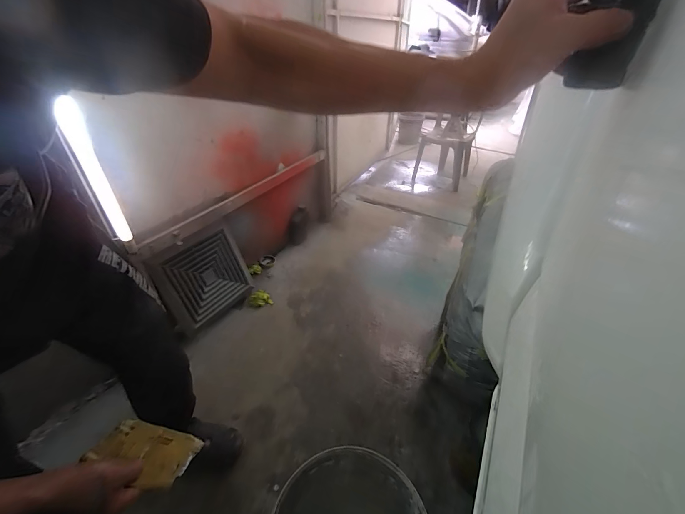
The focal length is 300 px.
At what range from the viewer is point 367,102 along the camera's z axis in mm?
325

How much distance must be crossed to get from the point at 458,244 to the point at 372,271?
2.368ft

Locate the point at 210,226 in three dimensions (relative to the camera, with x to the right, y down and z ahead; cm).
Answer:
(-56.0, -12.9, 128.7)

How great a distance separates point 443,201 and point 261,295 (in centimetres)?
182.6

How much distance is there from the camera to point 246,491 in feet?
3.023

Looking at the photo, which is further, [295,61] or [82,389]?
[82,389]

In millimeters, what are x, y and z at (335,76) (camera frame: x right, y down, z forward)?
(-7, -183, 308)

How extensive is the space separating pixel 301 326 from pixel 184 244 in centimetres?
60.1

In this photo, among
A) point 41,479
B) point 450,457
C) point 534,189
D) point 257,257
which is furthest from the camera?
point 257,257

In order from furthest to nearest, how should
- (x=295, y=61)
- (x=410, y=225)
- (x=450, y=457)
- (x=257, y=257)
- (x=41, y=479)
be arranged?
(x=410, y=225) > (x=257, y=257) > (x=450, y=457) > (x=41, y=479) > (x=295, y=61)

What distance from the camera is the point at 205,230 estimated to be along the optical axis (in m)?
1.271

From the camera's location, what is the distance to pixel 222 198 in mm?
1255

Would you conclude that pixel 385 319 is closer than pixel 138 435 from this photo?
No

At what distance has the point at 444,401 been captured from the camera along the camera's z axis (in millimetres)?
1108

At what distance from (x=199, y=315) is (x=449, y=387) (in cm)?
101.4

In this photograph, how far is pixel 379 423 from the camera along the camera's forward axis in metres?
1.035

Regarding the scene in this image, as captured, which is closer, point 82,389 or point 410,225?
point 82,389

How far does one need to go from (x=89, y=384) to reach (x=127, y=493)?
97.6cm

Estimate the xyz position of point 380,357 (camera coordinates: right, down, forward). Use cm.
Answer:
(15.8, 41.8, 126.3)

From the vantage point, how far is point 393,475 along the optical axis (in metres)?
0.664

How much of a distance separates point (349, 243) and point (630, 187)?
141.8cm

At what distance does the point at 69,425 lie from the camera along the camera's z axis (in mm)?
1084

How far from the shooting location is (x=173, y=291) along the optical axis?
1.194 m
